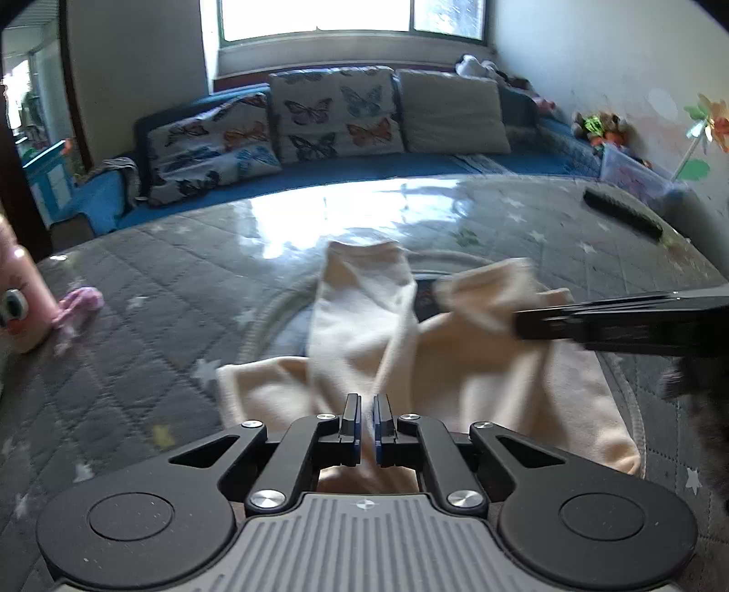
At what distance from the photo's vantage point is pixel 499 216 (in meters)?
0.394

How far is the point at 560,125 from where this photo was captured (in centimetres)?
151.6

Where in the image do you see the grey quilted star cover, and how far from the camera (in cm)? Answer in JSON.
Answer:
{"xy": [137, 364], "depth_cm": 23.0}

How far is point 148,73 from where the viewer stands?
1102mm

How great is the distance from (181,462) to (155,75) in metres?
1.954

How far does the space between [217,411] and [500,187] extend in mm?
477

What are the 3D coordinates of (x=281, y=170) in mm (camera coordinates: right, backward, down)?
(-368, -1329, -639)

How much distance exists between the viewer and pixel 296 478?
6.7cm

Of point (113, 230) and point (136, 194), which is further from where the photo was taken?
point (136, 194)

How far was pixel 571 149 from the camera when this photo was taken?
4.691 feet

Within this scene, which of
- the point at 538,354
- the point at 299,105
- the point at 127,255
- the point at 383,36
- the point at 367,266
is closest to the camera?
the point at 538,354

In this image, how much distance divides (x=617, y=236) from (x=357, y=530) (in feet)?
1.707

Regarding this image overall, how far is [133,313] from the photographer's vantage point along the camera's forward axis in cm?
27.2

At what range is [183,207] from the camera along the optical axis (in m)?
1.116

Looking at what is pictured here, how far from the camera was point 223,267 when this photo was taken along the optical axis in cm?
31.8

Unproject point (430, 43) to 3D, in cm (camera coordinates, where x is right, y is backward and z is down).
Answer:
(46.0, -183.9, -202.6)

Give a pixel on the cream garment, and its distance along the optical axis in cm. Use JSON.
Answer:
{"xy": [456, 364], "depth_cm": 20.4}

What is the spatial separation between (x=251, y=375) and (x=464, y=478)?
0.164m

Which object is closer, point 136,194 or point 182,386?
point 182,386
